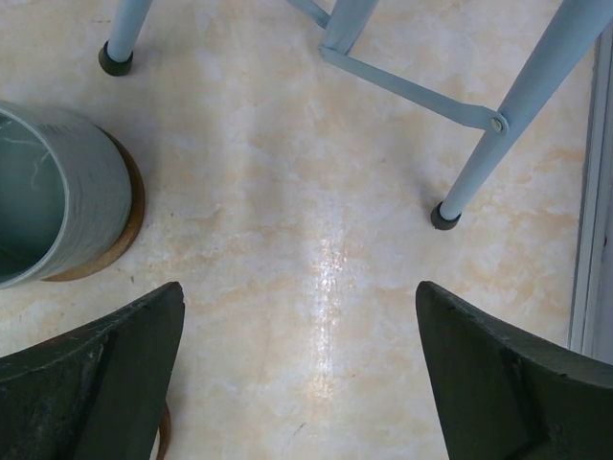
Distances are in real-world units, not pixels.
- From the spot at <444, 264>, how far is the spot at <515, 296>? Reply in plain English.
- Somewhere around 66 mm.
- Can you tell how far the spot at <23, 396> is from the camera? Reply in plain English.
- It's 63 mm away.
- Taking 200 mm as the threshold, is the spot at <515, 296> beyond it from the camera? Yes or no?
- yes
